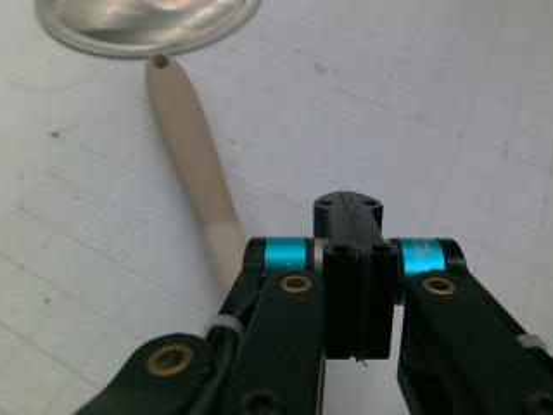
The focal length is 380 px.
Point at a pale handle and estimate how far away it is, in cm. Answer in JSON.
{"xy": [178, 114], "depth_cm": 18.4}
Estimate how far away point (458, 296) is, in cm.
6.5
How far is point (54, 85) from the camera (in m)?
0.21
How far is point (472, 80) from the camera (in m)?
0.22
